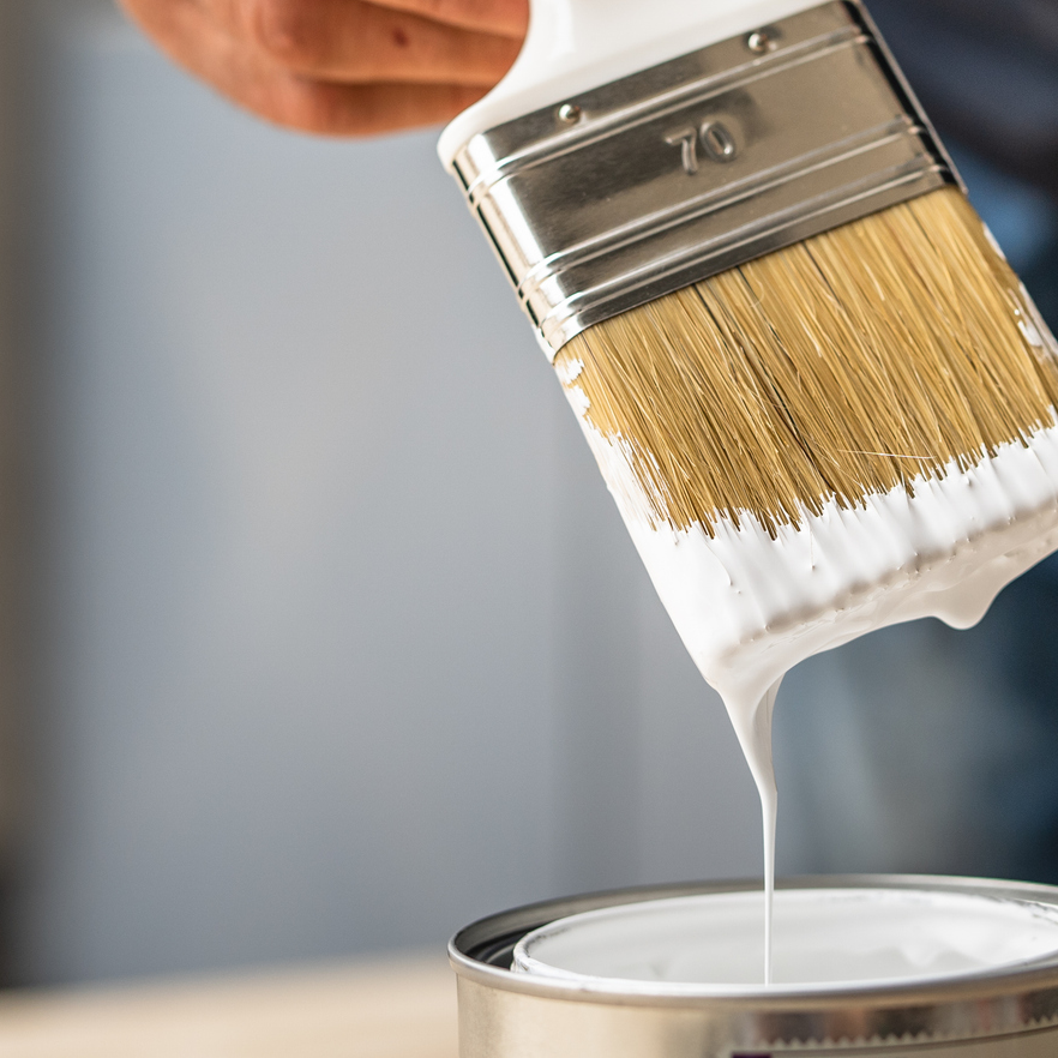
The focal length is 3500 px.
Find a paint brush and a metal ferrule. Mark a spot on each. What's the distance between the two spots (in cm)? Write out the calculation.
Paint brush: at (723, 206), depth ≈ 54.6 cm
Metal ferrule: at (697, 166), depth ≈ 54.4 cm
Offset in the image plane ≈ 0.7 cm
Depth offset = 54.6 - 54.4 = 0.2 cm
Distance = sqrt(offset in the image plane^2 + depth offset^2) = sqrt(0.7^2 + 0.2^2) = 0.7 cm
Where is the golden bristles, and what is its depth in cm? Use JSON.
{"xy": [822, 370], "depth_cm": 54.7}
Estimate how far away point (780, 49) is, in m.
0.547
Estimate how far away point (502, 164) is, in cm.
53.5
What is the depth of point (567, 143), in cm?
53.8
